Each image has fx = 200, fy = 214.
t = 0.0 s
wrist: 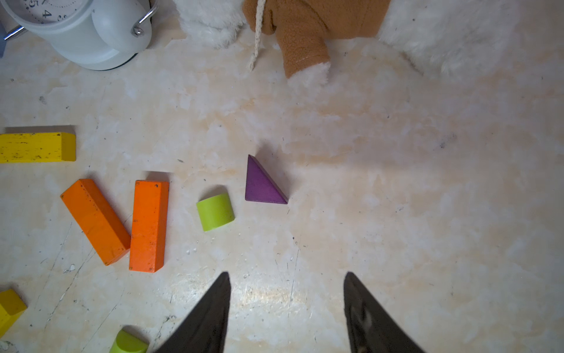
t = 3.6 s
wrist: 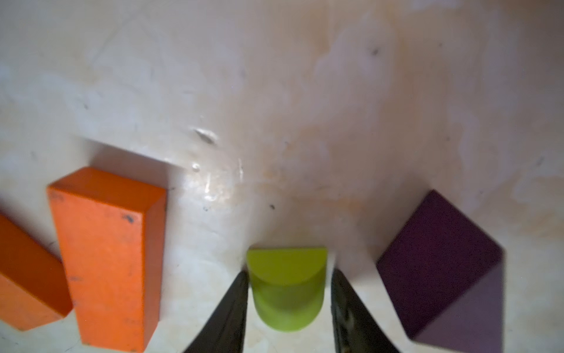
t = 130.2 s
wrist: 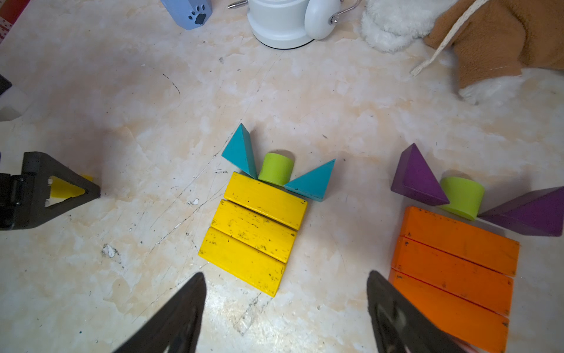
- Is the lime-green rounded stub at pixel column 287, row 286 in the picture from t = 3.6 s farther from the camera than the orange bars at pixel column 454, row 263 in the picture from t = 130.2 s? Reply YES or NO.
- NO
